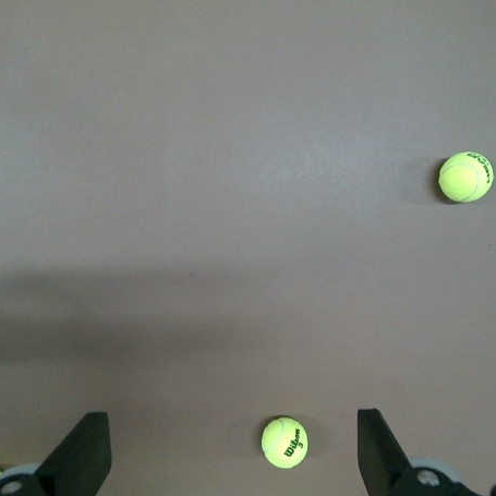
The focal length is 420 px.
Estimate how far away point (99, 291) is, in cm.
61.8
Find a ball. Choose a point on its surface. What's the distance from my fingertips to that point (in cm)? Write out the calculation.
Where the fingertips would meet: pixel (234, 416), depth ≈ 16.4 cm
Ball: pixel (467, 174), depth ≈ 54.8 cm
Forward = object depth − fingertip depth = 54.8 − 16.4 = 38.4 cm
Right of the fingertips ≈ 27.9 cm
Down from the fingertips ≈ -17.5 cm
Straight-line distance = √(forward² + right² + down²) = √(38.4² + 27.9² + (-17.5)²) = 50.6 cm
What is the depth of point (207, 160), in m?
0.595
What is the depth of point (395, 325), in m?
0.633
